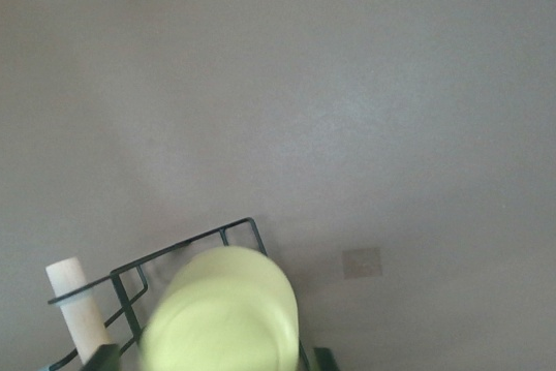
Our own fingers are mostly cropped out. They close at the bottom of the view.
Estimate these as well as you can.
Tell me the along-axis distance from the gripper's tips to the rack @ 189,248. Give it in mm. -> ~178 mm.
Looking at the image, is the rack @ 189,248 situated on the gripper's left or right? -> Left.
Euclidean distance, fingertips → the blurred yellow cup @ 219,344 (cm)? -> ~0.9 cm.
